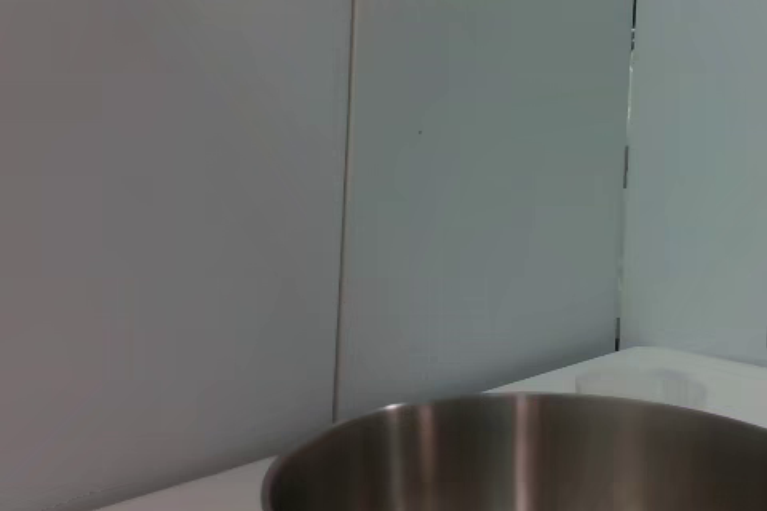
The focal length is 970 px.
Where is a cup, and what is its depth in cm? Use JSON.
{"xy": [639, 379], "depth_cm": 80.3}
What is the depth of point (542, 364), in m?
0.87
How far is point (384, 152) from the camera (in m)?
0.69
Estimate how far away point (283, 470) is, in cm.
35.4
